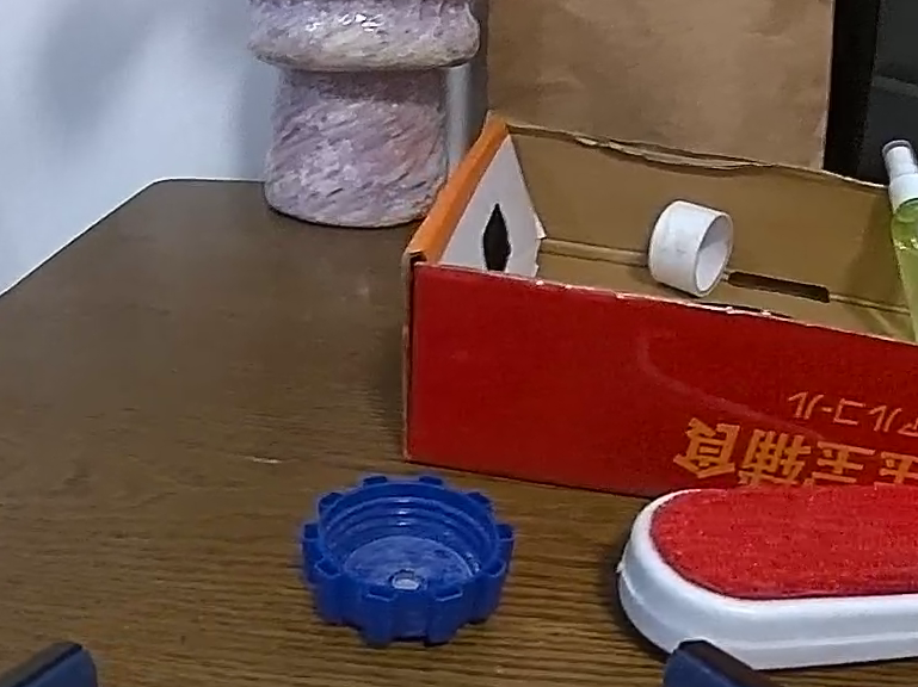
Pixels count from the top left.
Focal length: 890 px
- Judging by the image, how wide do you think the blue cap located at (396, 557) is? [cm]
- about 5.2 cm
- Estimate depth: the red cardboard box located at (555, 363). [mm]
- about 260 mm
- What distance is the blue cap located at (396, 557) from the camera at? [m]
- about 0.234 m
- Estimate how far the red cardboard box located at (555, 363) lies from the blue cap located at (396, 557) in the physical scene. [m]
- about 0.076 m
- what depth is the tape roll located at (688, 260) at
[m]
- about 0.409 m
